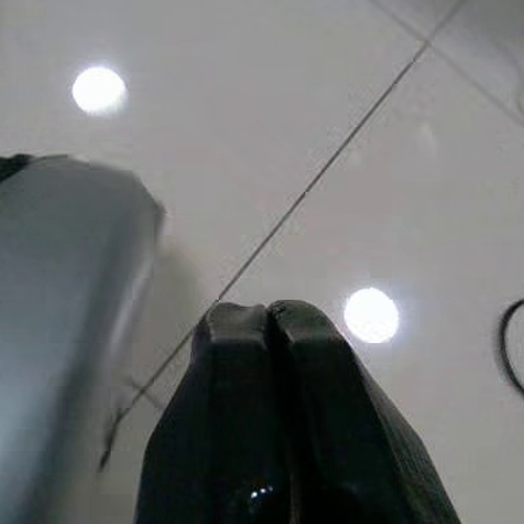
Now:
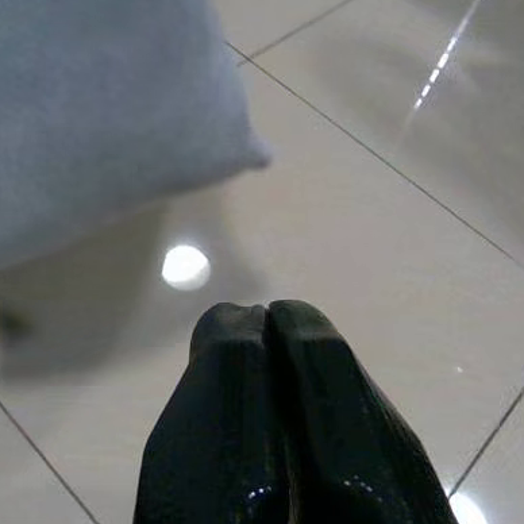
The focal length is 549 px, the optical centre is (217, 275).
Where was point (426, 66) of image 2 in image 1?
out of view
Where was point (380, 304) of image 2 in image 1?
[240, 42]
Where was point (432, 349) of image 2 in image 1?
[289, 82]
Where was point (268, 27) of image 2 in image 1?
out of view
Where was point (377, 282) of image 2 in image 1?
[238, 21]
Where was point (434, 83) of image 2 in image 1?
out of view
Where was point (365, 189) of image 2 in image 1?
out of view
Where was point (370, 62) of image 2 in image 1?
out of view
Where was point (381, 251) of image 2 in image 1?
out of view
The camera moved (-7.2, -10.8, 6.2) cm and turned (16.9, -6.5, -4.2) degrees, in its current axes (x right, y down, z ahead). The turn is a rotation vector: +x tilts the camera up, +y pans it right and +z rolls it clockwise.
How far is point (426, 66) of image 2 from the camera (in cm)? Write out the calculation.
Same point in image 1: out of view, so can't triangulate
Depth by eye ~ 86.3 cm
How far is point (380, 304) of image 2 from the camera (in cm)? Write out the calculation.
Same point in image 1: (240, 42)
Lens distortion: small
Without the rotation = (240, 42) rotated by (-16.9, 6.5, 4.2) degrees = (310, 219)
Disparity in y = 219 - 304 = -85 px
Pixels from centre = 219 - 275 = -56 px
Depth = (focal length * move down - pixels from centre * move ahead) / disparity = (549 * (-10.8) - (-56) * 6.2) / (-85) = (-5929.2 - (-347.2)) / (-85) = -5582 / (-85) = 65.7 cm
